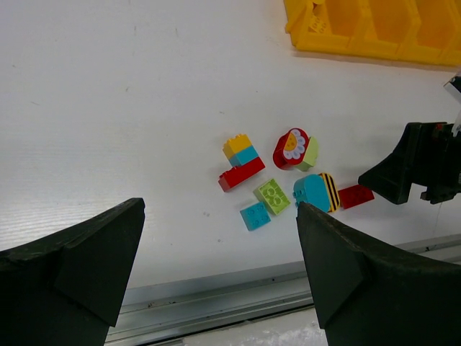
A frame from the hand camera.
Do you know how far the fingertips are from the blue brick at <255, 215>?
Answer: 0.259 metres
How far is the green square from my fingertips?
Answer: 0.280 metres
